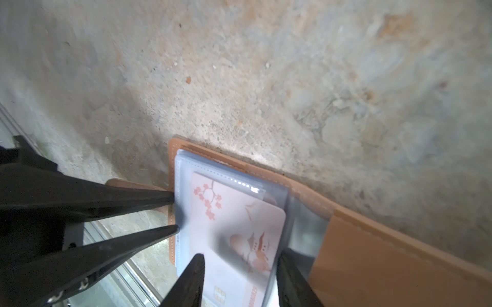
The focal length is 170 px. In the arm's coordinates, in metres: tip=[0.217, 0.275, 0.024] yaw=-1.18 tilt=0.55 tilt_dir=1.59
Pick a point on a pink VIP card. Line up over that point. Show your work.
Pink VIP card: at (229, 212)
Spot straight below the gripper: (245, 253)
Error right in the picture ≈ -0.011 m
Error up in the picture ≈ 0.022 m
Picture right, in the arm's axes = (cos(yaw), sin(yaw)) = (cos(-1.18), sin(-1.18)) = (0.381, -0.925)
Picture up, in the arm's axes = (-sin(yaw), cos(yaw)) = (0.925, 0.381)
Move = error right · picture right + error up · picture up = -0.011 · (0.381, -0.925) + 0.022 · (0.925, 0.381) = (0.016, 0.019) m
New position = tip + move = (0.217, 0.275) + (0.016, 0.019) = (0.233, 0.294) m
Length of the move = √(0.016² + 0.019²) = 0.025 m
Lined up already (within 0.02 m)? 0.025 ≥ 0.02, so no
